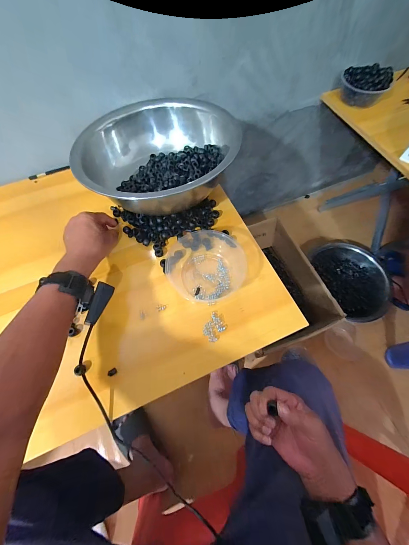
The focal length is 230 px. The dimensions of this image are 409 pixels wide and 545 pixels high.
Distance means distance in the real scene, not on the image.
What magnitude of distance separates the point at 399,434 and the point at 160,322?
84.8cm

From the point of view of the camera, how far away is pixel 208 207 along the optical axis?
508 millimetres

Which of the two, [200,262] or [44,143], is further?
[44,143]

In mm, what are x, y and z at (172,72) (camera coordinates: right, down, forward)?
(-71, -438, 503)

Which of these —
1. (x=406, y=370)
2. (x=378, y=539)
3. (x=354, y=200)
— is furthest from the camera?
(x=354, y=200)

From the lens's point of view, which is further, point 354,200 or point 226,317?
point 354,200

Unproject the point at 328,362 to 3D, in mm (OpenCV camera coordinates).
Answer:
(436, 318, 810)

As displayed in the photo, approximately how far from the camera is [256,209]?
3.254ft

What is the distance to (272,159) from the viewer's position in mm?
791

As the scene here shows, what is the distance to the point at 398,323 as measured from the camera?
807mm

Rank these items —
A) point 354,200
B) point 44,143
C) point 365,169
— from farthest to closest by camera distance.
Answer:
1. point 365,169
2. point 354,200
3. point 44,143

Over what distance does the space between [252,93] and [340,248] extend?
62.7 centimetres

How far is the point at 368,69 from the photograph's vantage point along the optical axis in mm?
603

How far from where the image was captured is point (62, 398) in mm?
375

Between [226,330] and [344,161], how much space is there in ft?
3.126

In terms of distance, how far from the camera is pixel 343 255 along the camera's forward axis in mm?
912

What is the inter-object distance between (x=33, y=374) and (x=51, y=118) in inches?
28.83

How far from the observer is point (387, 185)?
821 mm

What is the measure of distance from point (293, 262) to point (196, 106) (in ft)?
1.898

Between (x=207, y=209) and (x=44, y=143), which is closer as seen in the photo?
(x=207, y=209)

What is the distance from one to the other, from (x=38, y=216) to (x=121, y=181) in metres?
0.215

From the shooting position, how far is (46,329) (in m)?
0.274

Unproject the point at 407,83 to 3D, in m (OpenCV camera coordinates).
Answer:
(0.594, -0.553, 0.673)
